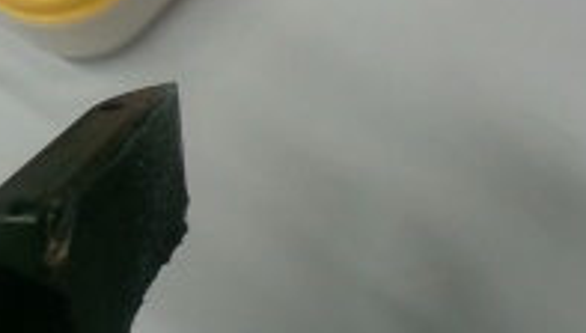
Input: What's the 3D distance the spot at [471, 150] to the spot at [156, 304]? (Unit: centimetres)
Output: roughly 9.7 centimetres
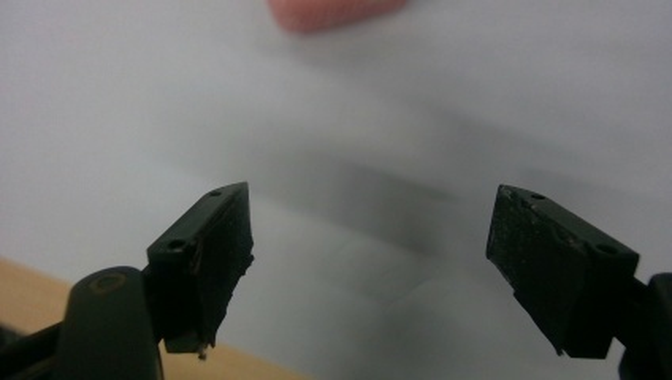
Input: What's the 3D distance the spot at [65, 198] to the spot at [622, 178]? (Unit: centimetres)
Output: roughly 23.8 centimetres
